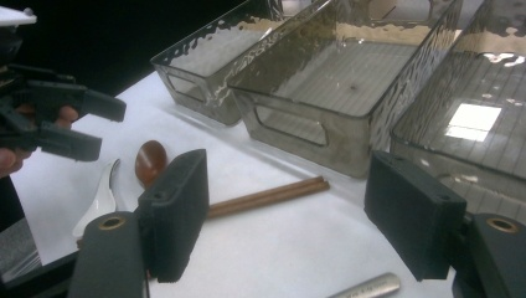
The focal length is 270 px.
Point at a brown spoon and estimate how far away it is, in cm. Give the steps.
Position in the image: (151, 159)
Edges: (137, 174), (163, 147)
Apparent size = √((163 - 137)² + (174 - 147)²) = 37 px
Physical size ≈ 4.3 cm
Depth = focal length · physical size / apparent size = 270 · 4.3 / 37 = 31.4 cm
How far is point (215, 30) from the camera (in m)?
0.456
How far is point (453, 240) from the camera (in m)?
0.068
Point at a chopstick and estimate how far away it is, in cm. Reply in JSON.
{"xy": [289, 191], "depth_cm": 25.1}
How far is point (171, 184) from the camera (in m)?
0.075
